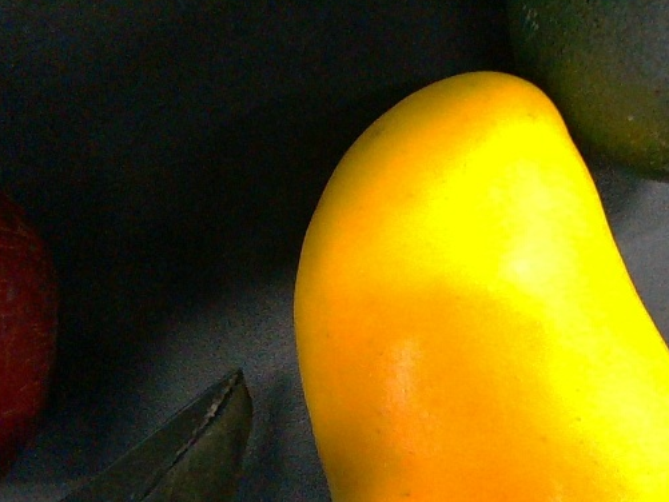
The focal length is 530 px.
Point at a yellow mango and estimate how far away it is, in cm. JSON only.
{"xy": [493, 365], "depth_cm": 7.2}
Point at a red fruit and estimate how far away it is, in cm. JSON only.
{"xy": [12, 325], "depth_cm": 8.6}
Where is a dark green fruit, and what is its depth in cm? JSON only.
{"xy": [666, 46], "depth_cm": 8.2}
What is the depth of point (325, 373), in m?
0.08
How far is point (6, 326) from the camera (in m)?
0.09
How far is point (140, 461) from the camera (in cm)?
7.3
